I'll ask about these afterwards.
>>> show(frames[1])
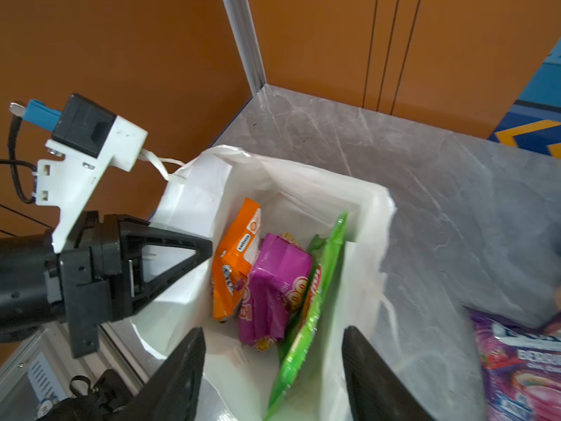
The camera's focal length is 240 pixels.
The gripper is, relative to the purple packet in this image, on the left.
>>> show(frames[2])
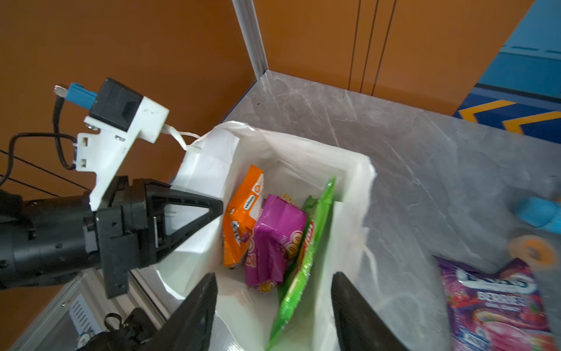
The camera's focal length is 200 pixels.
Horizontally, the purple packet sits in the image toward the right.
